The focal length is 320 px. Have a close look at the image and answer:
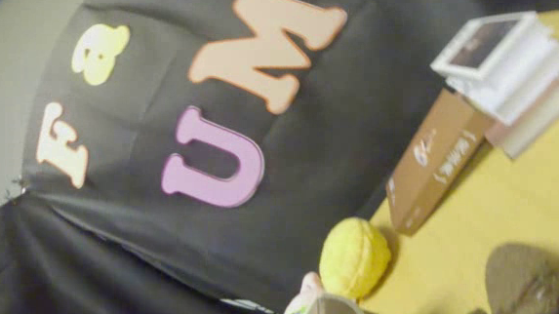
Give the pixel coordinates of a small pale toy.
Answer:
(296,312)

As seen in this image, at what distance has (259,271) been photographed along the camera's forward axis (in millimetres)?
1065

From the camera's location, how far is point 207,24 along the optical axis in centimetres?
93.5

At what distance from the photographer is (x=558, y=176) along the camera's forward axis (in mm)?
276

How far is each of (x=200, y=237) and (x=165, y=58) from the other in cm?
71.5

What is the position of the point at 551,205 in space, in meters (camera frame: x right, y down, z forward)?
(0.301, 0.042, 0.262)

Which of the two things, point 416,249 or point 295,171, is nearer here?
point 416,249

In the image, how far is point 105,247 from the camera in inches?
41.89

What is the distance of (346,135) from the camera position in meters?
0.923

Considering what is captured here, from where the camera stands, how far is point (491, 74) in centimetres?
38.0

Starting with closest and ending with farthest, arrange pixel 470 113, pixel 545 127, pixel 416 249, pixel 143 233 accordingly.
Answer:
pixel 545 127, pixel 470 113, pixel 416 249, pixel 143 233

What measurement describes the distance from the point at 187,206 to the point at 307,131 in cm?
49.8

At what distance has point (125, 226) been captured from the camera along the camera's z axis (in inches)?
44.40

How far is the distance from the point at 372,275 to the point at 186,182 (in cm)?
74.5

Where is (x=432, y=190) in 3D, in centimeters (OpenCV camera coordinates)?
(24.9, 5.6, 48.1)

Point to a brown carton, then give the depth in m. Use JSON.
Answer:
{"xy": [437, 161], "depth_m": 0.470}

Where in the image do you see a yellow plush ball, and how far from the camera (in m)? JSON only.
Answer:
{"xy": [354, 258], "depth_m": 0.514}

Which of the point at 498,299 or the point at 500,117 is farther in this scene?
the point at 500,117

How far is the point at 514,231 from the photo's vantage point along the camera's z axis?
0.295 metres

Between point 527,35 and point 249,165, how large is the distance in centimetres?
83.1
